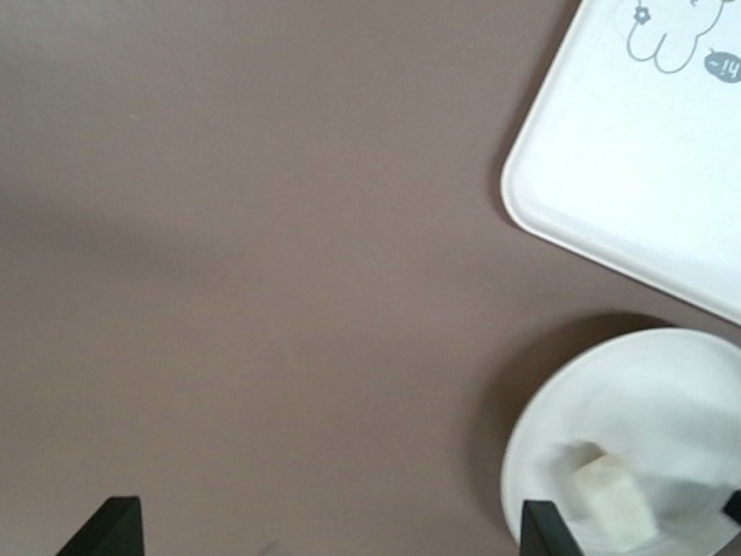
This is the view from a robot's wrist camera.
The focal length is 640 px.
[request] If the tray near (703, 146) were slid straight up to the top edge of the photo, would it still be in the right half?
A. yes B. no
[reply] A.
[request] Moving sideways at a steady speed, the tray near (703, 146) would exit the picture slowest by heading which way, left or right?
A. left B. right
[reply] A.
